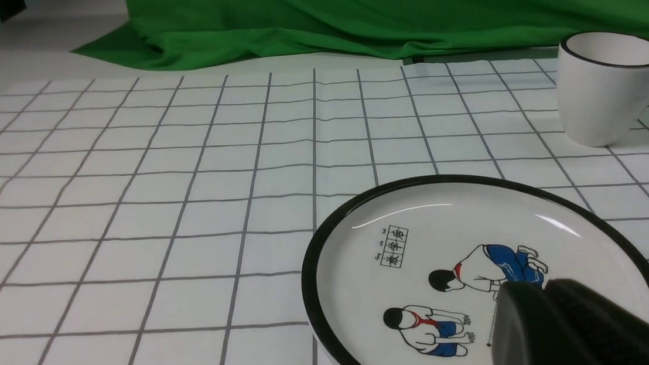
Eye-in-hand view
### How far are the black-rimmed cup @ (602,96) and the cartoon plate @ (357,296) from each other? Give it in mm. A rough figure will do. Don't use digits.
two hundred forty-nine millimetres

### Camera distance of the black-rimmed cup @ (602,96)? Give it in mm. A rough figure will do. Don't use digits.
three hundred ninety-five millimetres

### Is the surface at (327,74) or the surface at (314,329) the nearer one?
the surface at (314,329)

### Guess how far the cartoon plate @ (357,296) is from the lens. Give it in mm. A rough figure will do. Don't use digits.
two hundred ninety-eight millimetres

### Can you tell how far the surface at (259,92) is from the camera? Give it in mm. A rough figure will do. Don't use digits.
five hundred forty-five millimetres

